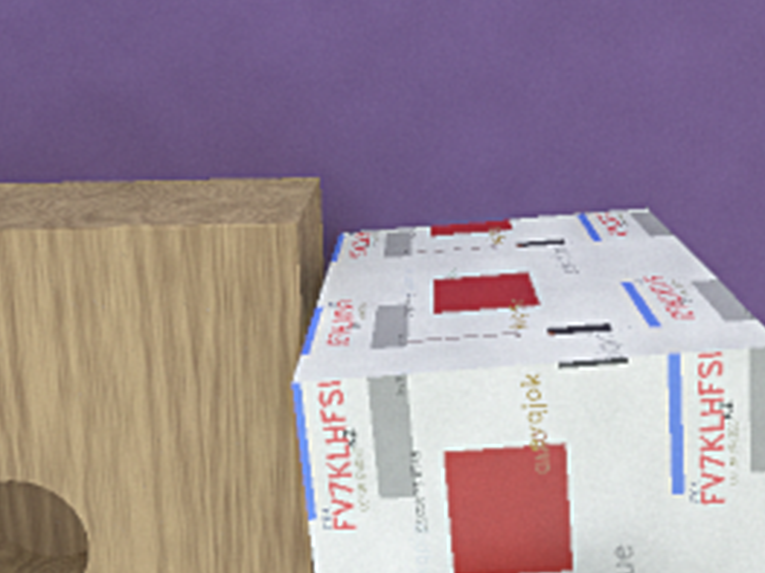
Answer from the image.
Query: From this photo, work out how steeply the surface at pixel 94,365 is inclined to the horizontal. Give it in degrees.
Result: ~0°
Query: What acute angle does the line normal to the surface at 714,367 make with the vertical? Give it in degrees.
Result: ~1°
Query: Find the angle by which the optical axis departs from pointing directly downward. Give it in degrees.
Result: ~17°
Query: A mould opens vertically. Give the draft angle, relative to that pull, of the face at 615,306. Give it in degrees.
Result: ~0°
